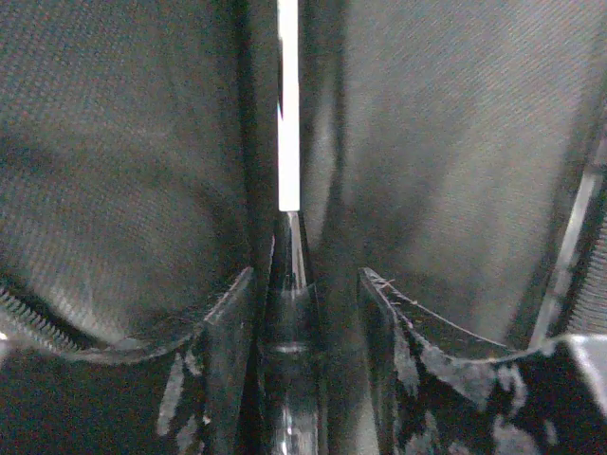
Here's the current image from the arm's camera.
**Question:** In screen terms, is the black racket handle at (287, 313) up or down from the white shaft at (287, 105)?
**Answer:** down

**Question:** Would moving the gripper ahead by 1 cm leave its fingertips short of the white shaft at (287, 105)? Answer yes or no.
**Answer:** yes

